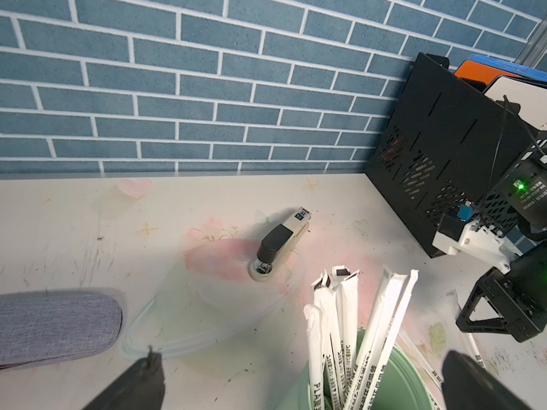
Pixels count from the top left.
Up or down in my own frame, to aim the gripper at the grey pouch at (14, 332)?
Down.

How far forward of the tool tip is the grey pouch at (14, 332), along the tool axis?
About 14.2 centimeters.

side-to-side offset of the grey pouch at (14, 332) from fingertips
Left by 28.4 centimeters.

